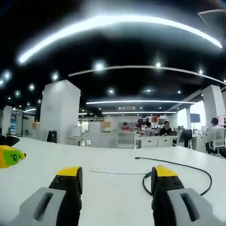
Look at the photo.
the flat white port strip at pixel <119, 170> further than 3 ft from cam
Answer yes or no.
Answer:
no
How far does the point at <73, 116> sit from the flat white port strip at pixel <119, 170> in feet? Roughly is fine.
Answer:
10 ft
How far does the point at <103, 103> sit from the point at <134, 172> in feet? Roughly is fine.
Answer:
16 ft
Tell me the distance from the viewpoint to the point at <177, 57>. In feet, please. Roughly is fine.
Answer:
7 ft
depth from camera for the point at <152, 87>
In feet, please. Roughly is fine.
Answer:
13 ft
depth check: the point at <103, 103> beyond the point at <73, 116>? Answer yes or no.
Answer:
yes
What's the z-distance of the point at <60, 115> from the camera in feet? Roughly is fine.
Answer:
8 ft
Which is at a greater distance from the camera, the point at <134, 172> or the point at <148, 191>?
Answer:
the point at <134, 172>
